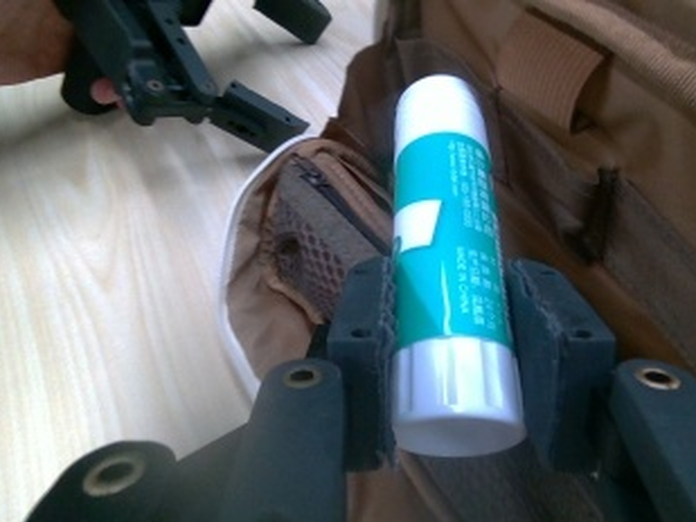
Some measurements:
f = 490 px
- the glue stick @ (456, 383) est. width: 0.023 m
